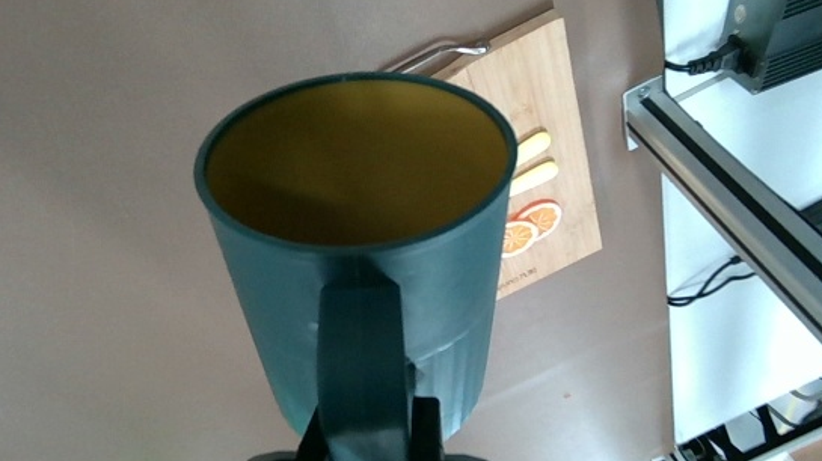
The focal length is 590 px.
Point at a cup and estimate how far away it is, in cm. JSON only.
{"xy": [353, 190], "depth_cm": 19.8}
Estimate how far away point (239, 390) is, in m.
0.699
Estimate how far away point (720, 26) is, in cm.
54.6
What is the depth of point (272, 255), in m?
0.120
